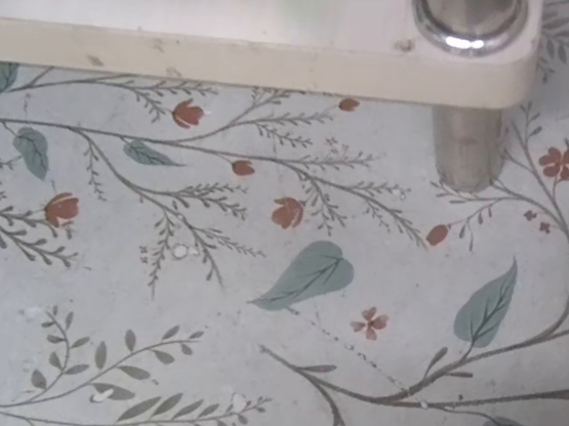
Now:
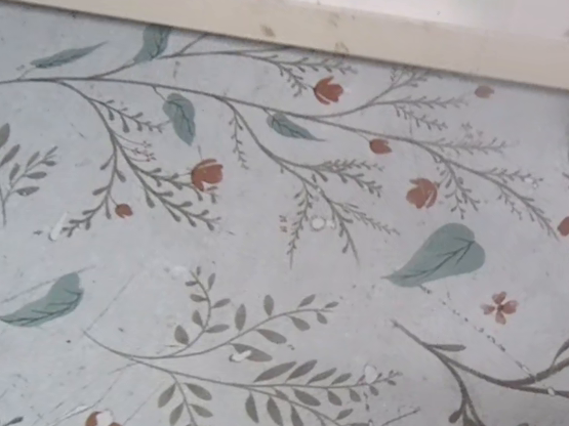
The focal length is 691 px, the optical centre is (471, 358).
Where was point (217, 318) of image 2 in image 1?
[76, 359]
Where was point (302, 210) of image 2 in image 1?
[164, 239]
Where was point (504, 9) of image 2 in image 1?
[332, 25]
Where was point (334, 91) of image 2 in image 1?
[194, 114]
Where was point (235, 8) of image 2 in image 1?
[55, 39]
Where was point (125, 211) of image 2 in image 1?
out of view
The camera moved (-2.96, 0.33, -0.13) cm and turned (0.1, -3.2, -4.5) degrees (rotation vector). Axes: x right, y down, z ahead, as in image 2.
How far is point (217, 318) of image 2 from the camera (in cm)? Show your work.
In image 1: (76, 359)
Lens distortion: small
Without the rotation = (76, 359) rotated by (-0.1, 3.2, 4.5) degrees = (127, 332)
Parallax in x = 127 - 217 = -90 px
Pixels from centre = 127 - 471 = -344 px
Depth = (focal length · move right - pixels from centre · move ahead) / parallax = (691 · (-2.96) - (-344) · (-0.13)) / (-90) = (-2045.36 - 44.72) / (-90) = -2090.08 / (-90) = 23.2 cm
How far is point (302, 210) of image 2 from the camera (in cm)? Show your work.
In image 1: (164, 239)
Lens distortion: small, but non-square pixels can throw off triangulation
Depth ≈ 24.5 cm
